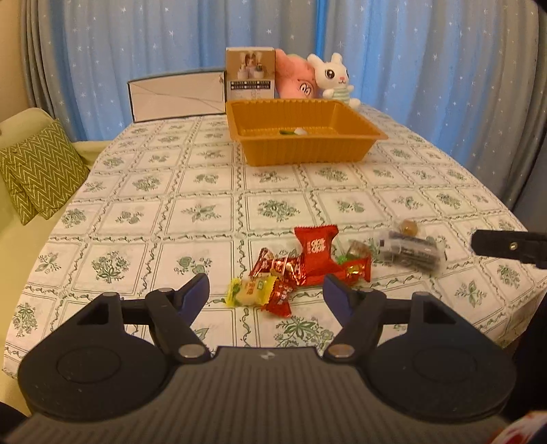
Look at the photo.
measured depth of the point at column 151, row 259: 25.7cm
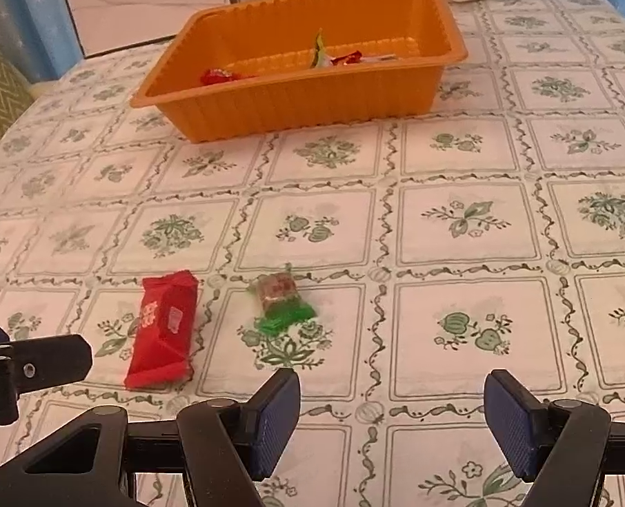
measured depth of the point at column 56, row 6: 119.4cm
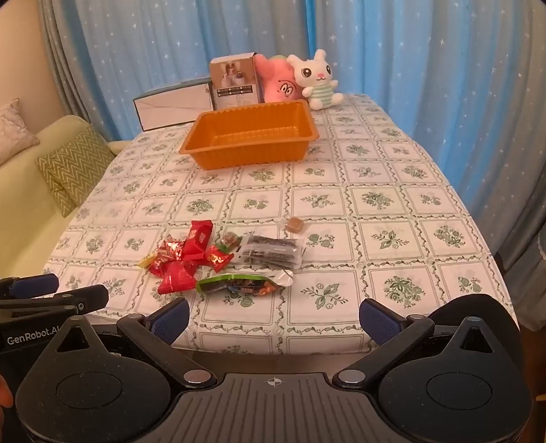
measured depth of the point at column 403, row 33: 67.2cm
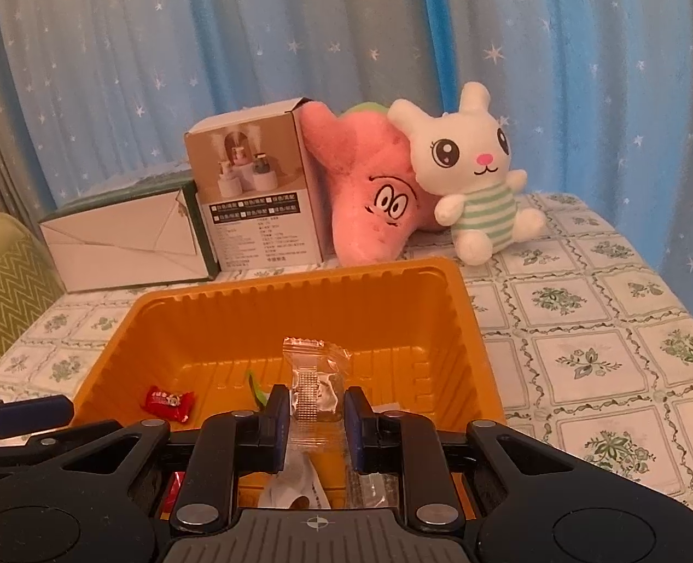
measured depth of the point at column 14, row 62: 79.5cm
